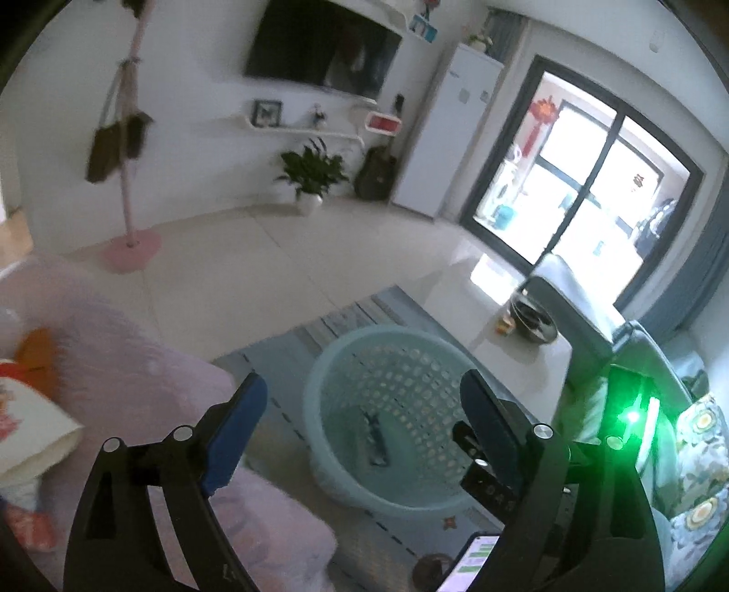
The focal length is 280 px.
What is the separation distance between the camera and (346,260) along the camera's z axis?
1560 mm

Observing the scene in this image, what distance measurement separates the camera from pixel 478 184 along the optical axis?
8.107ft

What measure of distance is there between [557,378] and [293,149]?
187.8 centimetres

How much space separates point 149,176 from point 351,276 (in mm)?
1259

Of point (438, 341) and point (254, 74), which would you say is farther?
point (254, 74)

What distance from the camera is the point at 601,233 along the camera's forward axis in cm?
189.5

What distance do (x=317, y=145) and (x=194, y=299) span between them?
1.290m

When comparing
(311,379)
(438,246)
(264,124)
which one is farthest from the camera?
(438,246)

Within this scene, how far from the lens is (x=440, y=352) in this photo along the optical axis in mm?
390

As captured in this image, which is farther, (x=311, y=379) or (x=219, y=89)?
(x=219, y=89)

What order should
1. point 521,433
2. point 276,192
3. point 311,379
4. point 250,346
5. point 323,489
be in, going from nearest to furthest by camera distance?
point 521,433
point 311,379
point 323,489
point 250,346
point 276,192

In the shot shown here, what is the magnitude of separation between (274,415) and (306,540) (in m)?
0.349

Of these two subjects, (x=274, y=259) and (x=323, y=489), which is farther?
(x=274, y=259)

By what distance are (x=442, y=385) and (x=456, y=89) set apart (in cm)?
227.7

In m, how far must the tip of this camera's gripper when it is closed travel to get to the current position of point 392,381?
0.319

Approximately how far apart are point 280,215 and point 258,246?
389 millimetres

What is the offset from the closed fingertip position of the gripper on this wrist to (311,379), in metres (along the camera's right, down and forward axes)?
(-0.055, 0.045, 0.152)

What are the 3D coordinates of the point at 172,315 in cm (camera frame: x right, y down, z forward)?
(-76.1, 5.0, 92.5)

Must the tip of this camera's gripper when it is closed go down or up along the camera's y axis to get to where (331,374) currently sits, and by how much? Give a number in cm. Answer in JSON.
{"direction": "down", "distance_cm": 4.8}

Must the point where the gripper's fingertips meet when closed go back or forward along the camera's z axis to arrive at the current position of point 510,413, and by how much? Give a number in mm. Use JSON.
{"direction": "back", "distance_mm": 53}

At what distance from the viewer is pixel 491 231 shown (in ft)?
8.552

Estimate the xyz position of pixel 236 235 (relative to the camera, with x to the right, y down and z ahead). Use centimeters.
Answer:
(-70.6, -37.3, 141.1)

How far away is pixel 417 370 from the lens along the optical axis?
41.6cm

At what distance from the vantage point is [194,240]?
1.264 metres

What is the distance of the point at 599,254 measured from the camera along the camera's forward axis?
1971 millimetres

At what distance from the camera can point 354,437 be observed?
0.411 m

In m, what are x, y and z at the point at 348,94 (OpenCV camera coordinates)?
(-0.106, -1.377, 1.478)
